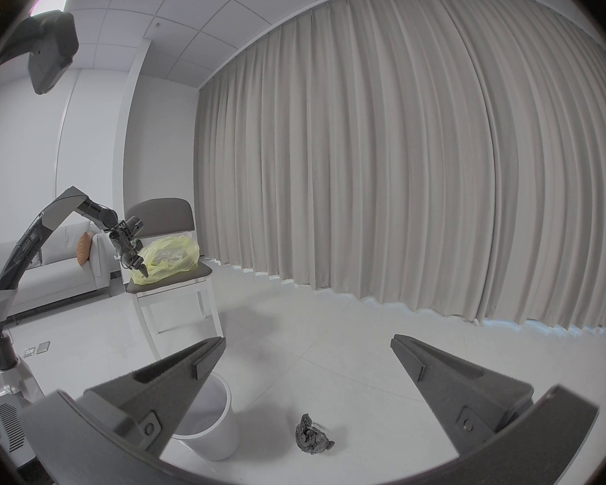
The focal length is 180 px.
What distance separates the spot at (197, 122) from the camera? That's 2.472 meters.
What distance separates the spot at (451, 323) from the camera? That's 0.879 meters.
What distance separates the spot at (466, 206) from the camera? That's 0.814 meters.
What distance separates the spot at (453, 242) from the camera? That's 0.896 meters.
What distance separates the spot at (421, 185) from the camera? That's 0.959 meters.
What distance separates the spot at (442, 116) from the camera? That's 0.802 meters.
